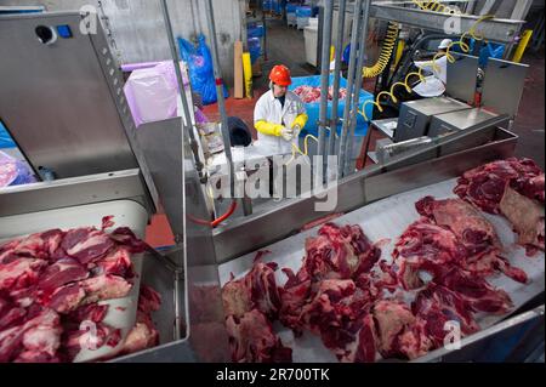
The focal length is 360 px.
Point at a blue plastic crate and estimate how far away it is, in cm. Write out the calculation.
Pixel: (340, 106)
Edges: (289, 89), (370, 115)
Apparent size = sqrt((370 - 289)^2 + (115 - 89)^2) = 85 px
Real size: about 116.9 cm
Distance from the camera = focal length * real size / apparent size = 360 * 116.9 / 85 = 495.1 cm
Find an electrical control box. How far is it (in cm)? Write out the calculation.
Pixel: (422, 115)
Edges: (394, 131), (455, 100)
Apparent size = sqrt((455 - 394)^2 + (131 - 100)^2) = 68 px
Real size: about 69.5 cm
Distance from the camera = focal length * real size / apparent size = 360 * 69.5 / 68 = 367.9 cm
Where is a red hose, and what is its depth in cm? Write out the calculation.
Pixel: (219, 220)
Edges: (194, 222), (235, 209)
Apparent size = sqrt((235 - 194)^2 + (222 - 209)^2) = 43 px
Real size: about 32.3 cm
Distance from the camera = focal length * real size / apparent size = 360 * 32.3 / 43 = 270.4 cm
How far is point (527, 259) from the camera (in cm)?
232.2
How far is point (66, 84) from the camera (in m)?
2.079
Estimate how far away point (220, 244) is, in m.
2.442
